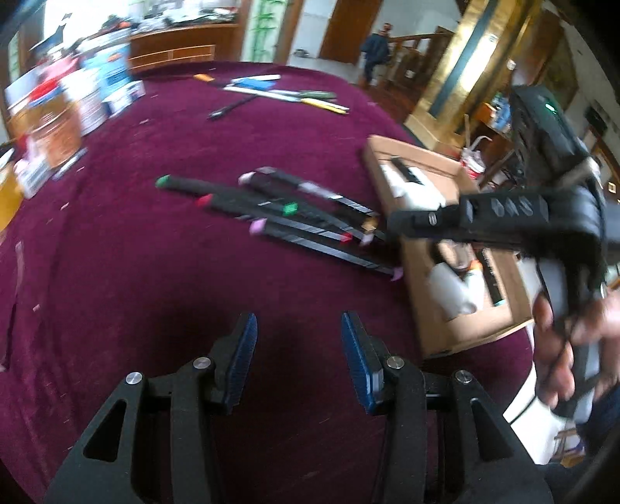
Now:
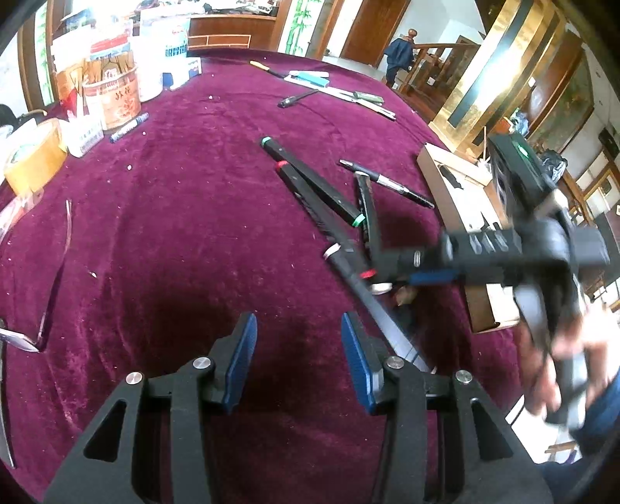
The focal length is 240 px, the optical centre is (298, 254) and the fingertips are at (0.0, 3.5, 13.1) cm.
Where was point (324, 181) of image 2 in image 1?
[236, 193]
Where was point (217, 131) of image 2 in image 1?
[139, 159]
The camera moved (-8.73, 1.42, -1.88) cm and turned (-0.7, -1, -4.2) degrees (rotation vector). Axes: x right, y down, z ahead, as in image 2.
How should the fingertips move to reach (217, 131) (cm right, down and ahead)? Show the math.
Match in image 1: (139, 159)
Lens distortion: too large to triangulate
Depth by eye ≈ 26.0 cm
Right of the camera ≈ -10.1 cm
Down from the camera ≈ -15.5 cm
Offset = (right, down, depth) - fingertips = (-10.1, -15.5, 26.0) - (0.0, 3.5, 13.1) = (-10.1, -19.0, 12.9) cm
If I closed now, would that point be between the fingertips? no
